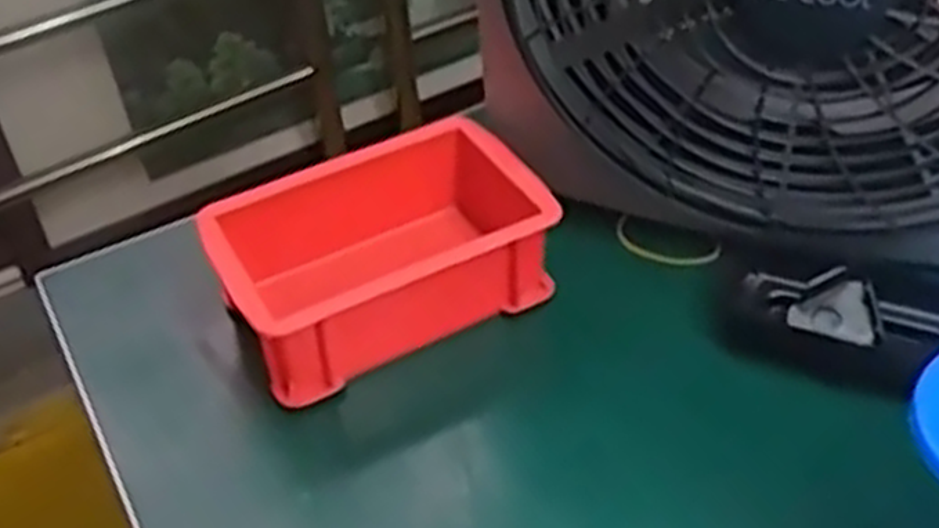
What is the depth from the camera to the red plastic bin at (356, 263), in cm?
51.1
